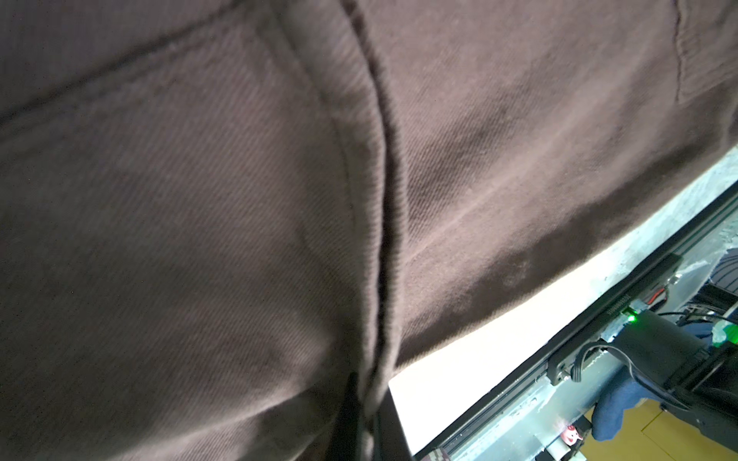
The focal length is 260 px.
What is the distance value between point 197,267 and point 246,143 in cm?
4.0

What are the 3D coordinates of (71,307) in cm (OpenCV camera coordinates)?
(-7.8, 1.8, 6.9)

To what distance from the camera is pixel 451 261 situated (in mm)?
116

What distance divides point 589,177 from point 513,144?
6.8cm

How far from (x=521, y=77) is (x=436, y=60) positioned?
3.4cm

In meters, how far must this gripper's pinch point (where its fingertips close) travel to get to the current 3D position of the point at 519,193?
0.098

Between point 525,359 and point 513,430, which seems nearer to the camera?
point 525,359

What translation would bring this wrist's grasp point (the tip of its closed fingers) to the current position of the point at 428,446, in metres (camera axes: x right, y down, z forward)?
(0.064, 0.142, 0.160)

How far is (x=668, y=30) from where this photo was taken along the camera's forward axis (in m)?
0.101

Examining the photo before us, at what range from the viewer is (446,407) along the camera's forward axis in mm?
227

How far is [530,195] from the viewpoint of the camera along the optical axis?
0.116 m

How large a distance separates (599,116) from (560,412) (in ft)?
1.680

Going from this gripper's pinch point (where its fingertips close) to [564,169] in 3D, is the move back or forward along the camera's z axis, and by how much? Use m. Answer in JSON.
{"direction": "forward", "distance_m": 0.022}

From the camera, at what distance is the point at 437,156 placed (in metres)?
0.081

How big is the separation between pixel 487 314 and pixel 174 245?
13.3 cm

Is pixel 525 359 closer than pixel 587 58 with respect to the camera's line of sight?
No

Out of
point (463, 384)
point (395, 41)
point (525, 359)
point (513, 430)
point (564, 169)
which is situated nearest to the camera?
point (395, 41)

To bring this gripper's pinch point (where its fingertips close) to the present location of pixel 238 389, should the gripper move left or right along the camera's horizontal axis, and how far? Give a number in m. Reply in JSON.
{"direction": "left", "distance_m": 0.045}

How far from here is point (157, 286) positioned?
7.5 cm

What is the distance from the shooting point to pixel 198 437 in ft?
0.343

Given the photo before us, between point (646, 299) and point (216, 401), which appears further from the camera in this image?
point (646, 299)

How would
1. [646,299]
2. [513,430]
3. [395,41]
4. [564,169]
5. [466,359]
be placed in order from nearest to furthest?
[395,41] < [564,169] < [466,359] < [646,299] < [513,430]

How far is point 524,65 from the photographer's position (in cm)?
8.1

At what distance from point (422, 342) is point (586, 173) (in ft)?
0.358

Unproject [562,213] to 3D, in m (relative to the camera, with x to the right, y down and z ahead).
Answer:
(0.099, -0.011, 0.129)

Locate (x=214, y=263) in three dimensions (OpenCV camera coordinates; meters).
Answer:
(-0.045, 0.008, 0.078)

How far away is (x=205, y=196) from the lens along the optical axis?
0.213 feet
